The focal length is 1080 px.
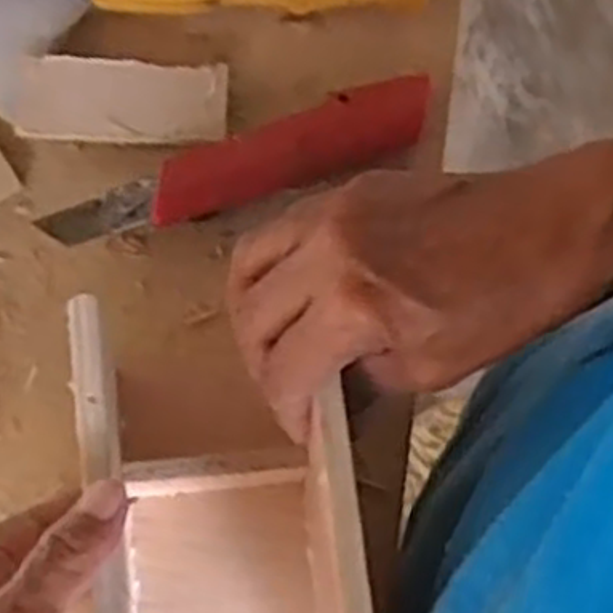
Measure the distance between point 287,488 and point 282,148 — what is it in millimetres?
139

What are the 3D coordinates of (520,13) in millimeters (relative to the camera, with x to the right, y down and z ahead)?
(260, -355, 1389)

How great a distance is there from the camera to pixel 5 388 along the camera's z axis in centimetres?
42.6

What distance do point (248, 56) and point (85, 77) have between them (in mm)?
73

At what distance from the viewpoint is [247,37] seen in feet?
1.584

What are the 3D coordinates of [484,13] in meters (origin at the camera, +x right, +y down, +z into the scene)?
(0.214, -0.355, 1.383)

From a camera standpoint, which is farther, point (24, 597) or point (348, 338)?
point (348, 338)

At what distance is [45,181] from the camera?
45.7cm

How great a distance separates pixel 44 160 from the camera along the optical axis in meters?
0.459

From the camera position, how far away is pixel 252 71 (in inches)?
18.88

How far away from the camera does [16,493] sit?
0.414 metres

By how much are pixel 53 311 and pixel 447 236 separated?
186mm

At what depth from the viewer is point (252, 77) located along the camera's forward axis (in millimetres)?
478

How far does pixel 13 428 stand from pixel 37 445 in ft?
0.039

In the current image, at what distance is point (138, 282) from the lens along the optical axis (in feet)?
1.462

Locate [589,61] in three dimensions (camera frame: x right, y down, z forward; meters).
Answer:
(0.350, -0.302, 1.414)

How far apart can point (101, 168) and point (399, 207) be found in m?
0.176

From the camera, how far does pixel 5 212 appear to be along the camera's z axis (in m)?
0.449

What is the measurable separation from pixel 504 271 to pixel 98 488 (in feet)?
0.442
